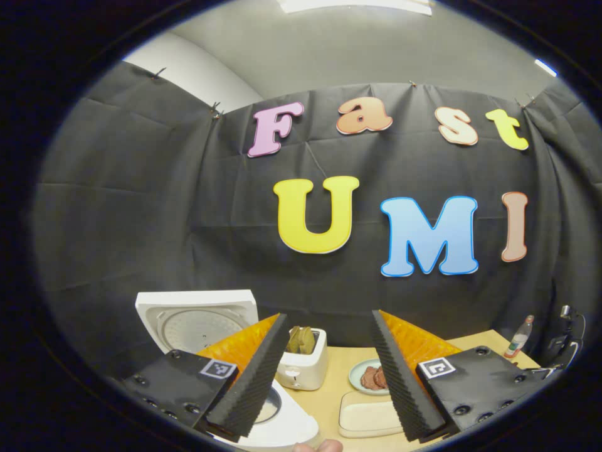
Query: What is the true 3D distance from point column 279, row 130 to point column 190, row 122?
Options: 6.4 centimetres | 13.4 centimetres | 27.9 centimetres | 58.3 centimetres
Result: 58.3 centimetres
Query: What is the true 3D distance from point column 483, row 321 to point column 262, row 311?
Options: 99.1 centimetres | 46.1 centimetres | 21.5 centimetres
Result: 99.1 centimetres
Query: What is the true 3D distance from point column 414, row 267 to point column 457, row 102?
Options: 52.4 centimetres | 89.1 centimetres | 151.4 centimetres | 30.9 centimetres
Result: 89.1 centimetres
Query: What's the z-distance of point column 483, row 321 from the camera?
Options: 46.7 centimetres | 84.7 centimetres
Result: 46.7 centimetres
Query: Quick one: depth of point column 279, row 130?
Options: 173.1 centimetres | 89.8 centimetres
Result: 89.8 centimetres
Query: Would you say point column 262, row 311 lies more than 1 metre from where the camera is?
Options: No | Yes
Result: No
